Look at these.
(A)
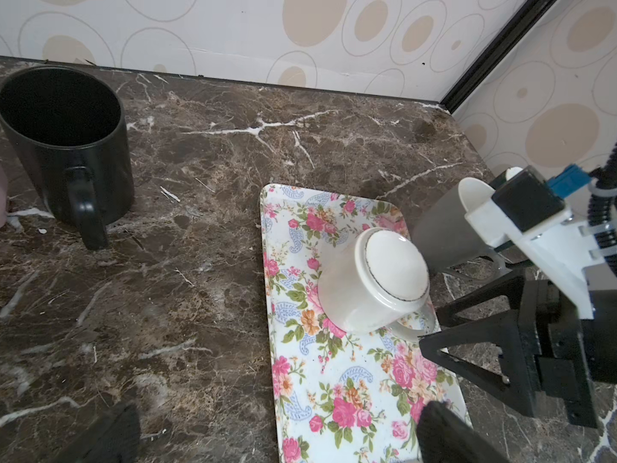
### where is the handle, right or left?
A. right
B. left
B.

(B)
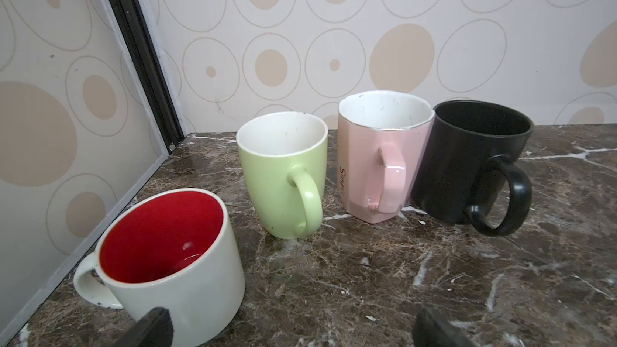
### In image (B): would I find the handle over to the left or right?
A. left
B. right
B.

